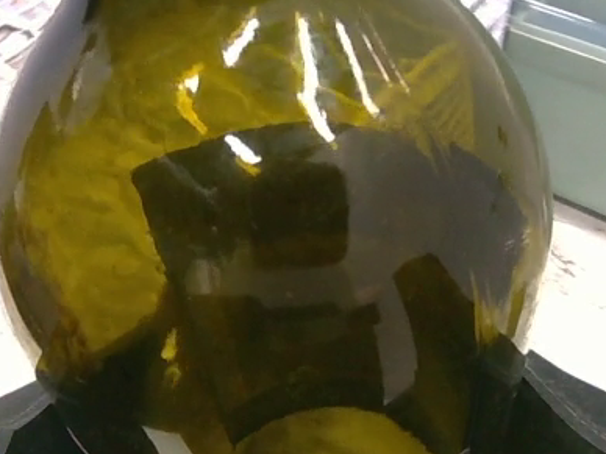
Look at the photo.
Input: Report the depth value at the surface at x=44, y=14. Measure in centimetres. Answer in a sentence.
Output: The surface at x=44, y=14 appears at a camera distance of 55cm.
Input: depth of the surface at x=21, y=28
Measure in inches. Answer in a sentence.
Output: The camera sees the surface at x=21, y=28 at a depth of 21in.
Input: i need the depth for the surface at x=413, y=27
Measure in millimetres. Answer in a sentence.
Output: Measured from the camera, the surface at x=413, y=27 is 63mm away.
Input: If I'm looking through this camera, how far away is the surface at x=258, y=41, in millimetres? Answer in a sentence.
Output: The estimated depth of the surface at x=258, y=41 from the camera is 59mm.
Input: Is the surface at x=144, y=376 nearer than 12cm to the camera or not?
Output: yes
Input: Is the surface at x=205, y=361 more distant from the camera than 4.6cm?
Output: yes
